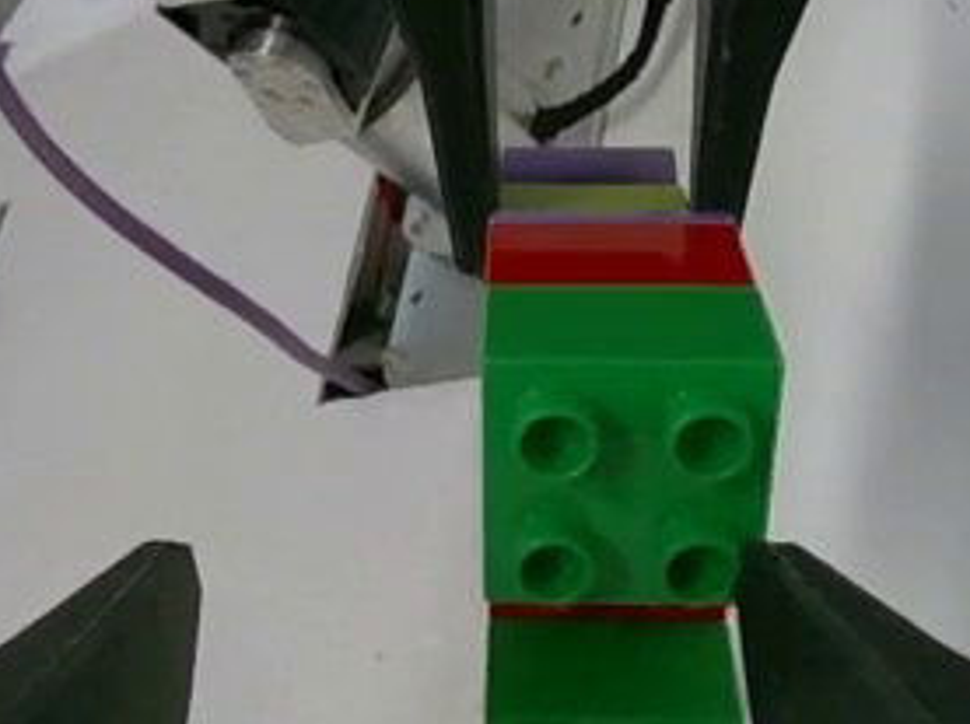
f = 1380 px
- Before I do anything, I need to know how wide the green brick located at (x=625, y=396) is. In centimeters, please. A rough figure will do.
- approximately 3 cm
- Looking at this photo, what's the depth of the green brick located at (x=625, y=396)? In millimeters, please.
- approximately 148 mm
